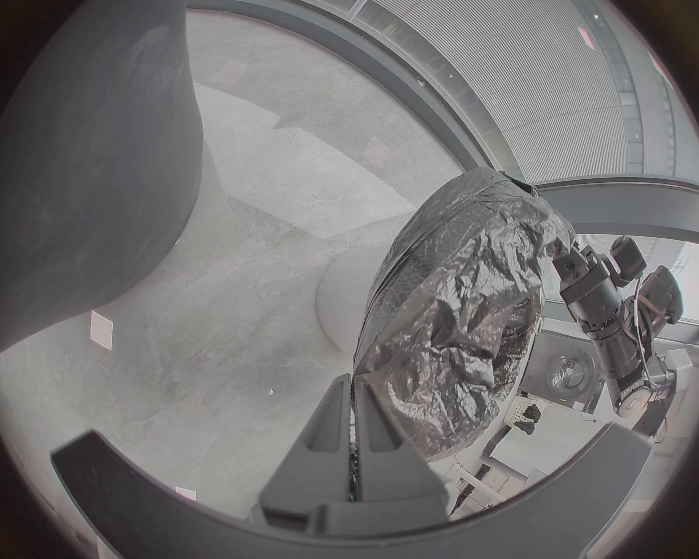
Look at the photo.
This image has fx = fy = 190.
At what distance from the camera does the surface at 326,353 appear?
31.9 cm.

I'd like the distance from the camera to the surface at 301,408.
30.5 cm.

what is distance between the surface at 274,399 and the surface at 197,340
16.1 cm.

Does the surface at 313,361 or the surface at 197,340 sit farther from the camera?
The surface at 313,361.

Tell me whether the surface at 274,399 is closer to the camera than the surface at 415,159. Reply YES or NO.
YES.

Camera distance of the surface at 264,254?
25.8 cm.

